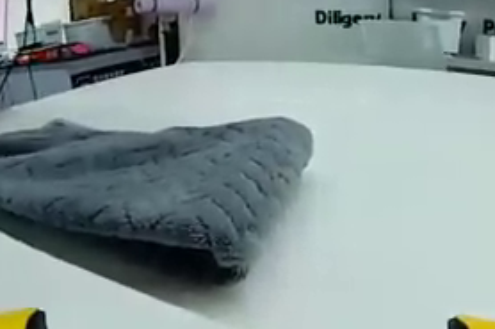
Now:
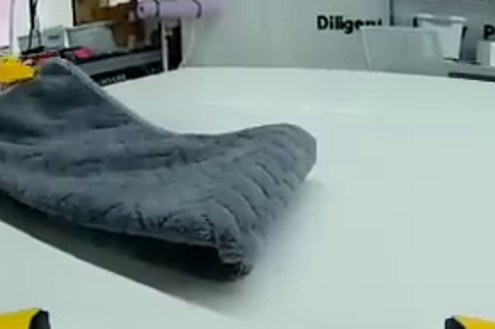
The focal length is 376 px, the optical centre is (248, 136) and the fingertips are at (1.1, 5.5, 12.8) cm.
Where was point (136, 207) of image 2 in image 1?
[125, 209]
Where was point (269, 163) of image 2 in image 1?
[264, 158]
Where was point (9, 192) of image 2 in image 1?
out of view
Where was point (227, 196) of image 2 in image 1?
[221, 195]
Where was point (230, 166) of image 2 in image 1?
[222, 161]
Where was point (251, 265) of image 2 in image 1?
[248, 268]
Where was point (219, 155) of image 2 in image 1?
[209, 148]
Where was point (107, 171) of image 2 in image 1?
[93, 171]
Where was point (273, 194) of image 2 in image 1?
[269, 192]
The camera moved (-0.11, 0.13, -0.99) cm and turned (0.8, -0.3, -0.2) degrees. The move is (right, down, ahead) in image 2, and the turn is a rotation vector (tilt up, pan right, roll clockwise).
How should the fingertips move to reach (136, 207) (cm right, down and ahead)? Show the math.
In image 1: (125, 209)
Lens distortion: small
Without the rotation = (125, 209) rotated by (-0.8, 0.3, 0.2) degrees = (127, 214)
Parallax in x = 127 - 136 = -9 px, too small to triangulate
Estimated depth ≈ 21.1 cm
Right of the camera ≈ -6.6 cm
Down from the camera ≈ 4.2 cm
Offset = (right, down, depth) - fingertips = (-6.6, 4.2, 21.1) - (1.1, 5.5, 12.8) = (-7.7, -1.3, 8.3) cm
If I closed now, would that point be between the fingertips? no
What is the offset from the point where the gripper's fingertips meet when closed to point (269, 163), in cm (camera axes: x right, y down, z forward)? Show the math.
In image 1: (264, 158)
Lens distortion: small
Without the rotation = (264, 158) rotated by (-0.8, 0.3, 0.2) degrees = (266, 163)
Parallax in x = 266 - 269 = -3 px, too small to triangulate
Estimated depth ≈ 26.0 cm
Right of the camera = (x - centre x) × depth / focal length = (269 - 248) × 26.0 / 376 = 1.5 cm
Down from the camera = (y - centre y) × depth / focal length = (163 - 136) × 26.0 / 376 = 1.9 cm
Offset = (right, down, depth) - fingertips = (1.5, 1.9, 26.0) - (1.1, 5.5, 12.8) = (0.4, -3.6, 13.2) cm
If I closed now, would that point be between the fingertips? no
